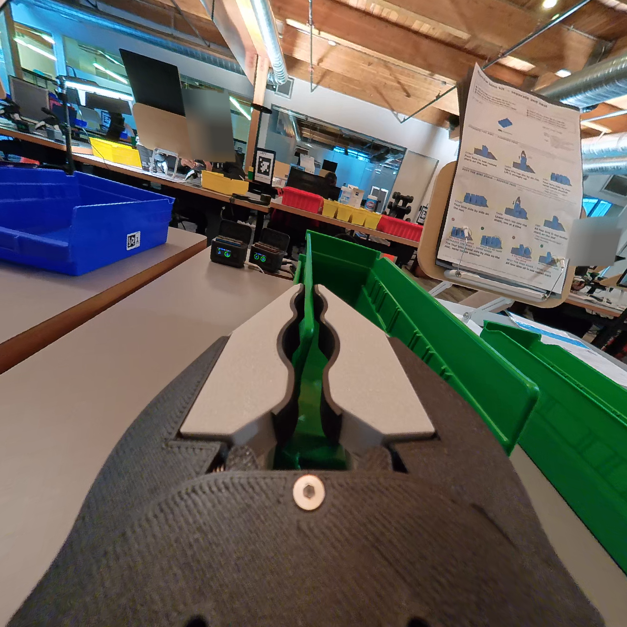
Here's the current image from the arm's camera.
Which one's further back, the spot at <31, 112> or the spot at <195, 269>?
The spot at <31, 112>
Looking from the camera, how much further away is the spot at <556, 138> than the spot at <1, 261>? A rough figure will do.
20 cm
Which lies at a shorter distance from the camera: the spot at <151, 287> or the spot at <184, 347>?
The spot at <184, 347>
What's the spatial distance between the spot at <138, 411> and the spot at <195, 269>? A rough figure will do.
37 cm
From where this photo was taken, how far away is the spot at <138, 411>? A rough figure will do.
24 cm
